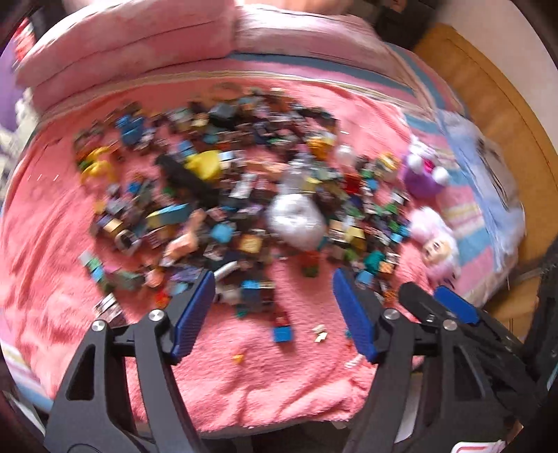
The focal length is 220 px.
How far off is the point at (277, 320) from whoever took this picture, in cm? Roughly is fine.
Its depth is about 26cm.
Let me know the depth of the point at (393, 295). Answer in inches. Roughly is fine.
Estimated at 12in.
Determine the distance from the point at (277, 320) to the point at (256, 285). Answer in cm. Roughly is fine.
Around 5cm, point to point.
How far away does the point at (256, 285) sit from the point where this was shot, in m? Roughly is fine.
It's 0.26m away.
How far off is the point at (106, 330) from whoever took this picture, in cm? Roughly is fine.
6cm from the camera.
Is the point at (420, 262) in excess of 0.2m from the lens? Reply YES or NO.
YES
